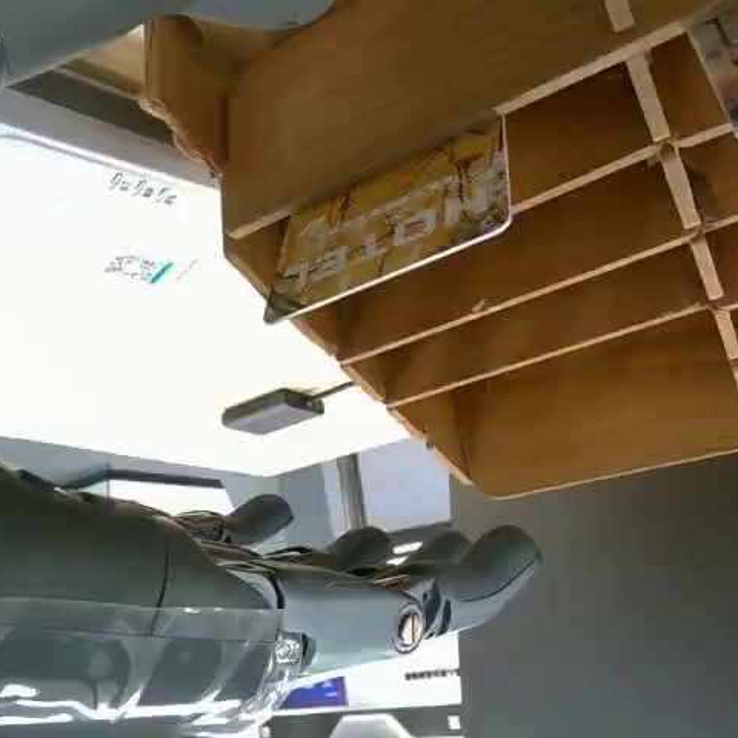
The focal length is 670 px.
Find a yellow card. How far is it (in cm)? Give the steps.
Position in the image: (397, 231)
Opposite edges: (277, 273), (507, 172)
Size in pixels = sqrt((507 - 277)**2 + (273 - 172)**2) = 251 px
True size ~ 5.4 cm
Depth = focal length * true size / size in pixels = 670 * 5.4 / 251 = 14.4 cm
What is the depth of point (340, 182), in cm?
15.4
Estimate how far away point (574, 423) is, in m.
0.241
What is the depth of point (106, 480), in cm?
342.1
